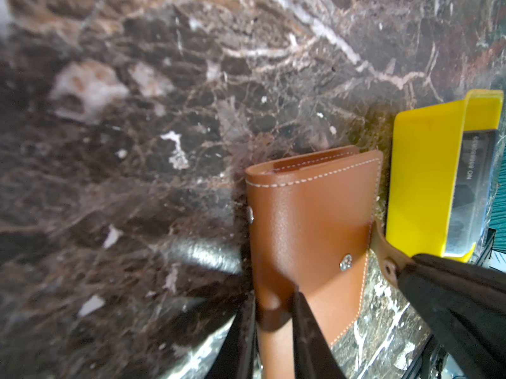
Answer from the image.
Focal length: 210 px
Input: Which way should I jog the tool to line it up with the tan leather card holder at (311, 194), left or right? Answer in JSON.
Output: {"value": "right"}
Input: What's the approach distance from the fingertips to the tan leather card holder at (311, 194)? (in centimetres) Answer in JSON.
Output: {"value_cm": 1.1}
